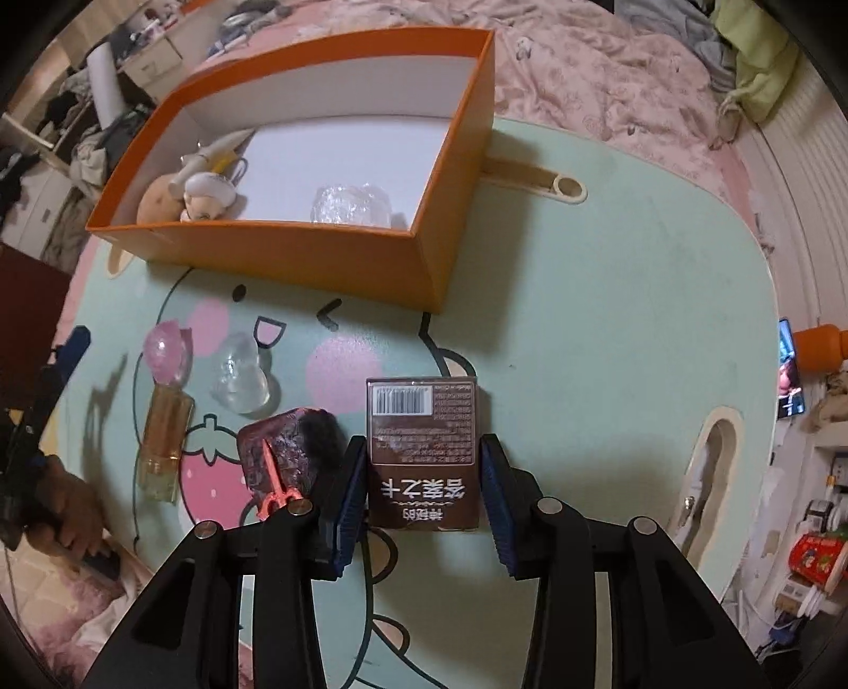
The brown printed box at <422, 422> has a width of 3 cm.
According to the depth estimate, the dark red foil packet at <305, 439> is 11 cm from the camera.
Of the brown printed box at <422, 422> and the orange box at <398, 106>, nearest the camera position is the brown printed box.
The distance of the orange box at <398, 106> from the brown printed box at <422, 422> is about 17 cm.
